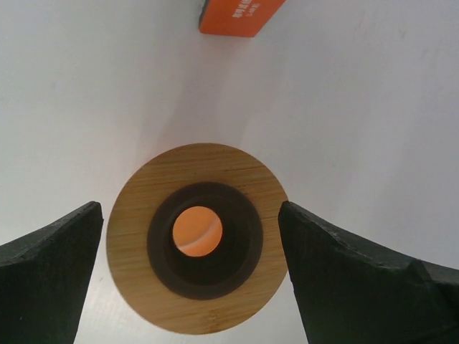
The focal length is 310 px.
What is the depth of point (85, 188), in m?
0.279
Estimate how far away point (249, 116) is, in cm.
30.8
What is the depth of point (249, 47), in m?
0.304
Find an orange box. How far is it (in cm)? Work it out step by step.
Location: (230, 17)
Endpoints: (200, 18), (269, 18)
Size in pixels = 269 − 200 = 69 px
Real size ≈ 5.8 cm
Depth = focal length × real size / size in pixels = 310 × 5.8 / 69 = 26.1 cm
